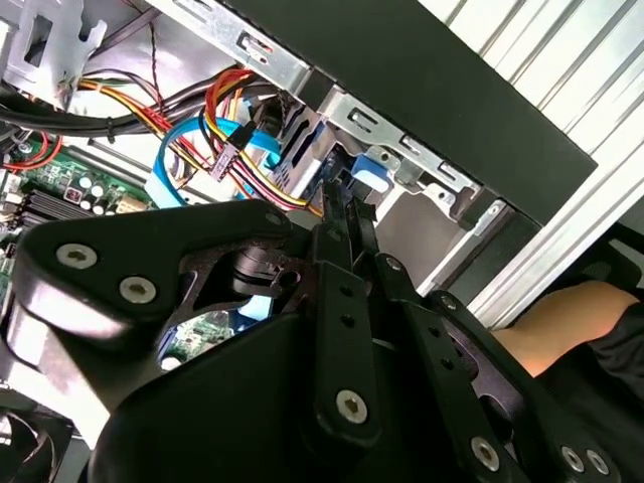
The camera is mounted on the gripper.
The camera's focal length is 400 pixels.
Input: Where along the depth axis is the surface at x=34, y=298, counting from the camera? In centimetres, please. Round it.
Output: 7 cm
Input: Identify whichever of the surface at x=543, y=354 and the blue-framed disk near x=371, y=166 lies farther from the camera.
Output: the surface at x=543, y=354
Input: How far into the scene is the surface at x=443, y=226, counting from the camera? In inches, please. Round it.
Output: 9 in
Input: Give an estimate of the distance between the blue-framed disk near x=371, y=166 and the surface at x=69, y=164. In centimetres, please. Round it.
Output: 24 cm
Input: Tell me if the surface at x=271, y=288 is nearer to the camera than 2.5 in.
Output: no
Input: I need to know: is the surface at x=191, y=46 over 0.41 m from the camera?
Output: no
